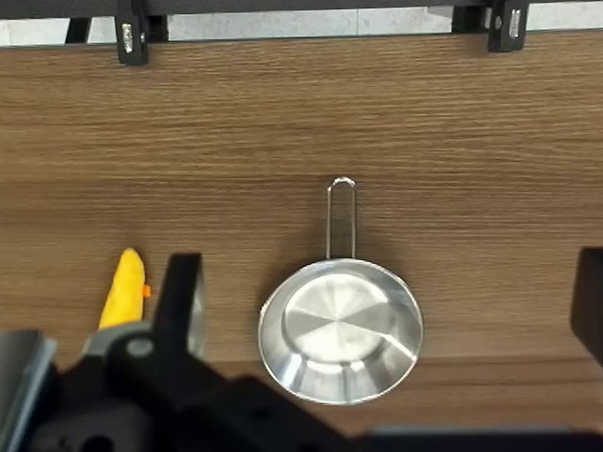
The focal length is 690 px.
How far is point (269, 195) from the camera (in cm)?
55.4
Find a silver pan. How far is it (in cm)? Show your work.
Position in the image: (342, 320)
Endpoints: (296, 272), (421, 340)
Size in pixels = sqrt((421 - 296)**2 + (340 - 272)**2) = 142 px
Physical size ~ 11.9 cm
Distance from the camera = focal length * physical size / size in pixels = 690 * 11.9 / 142 = 57.8 cm
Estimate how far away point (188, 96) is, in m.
0.525
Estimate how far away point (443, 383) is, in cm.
61.5
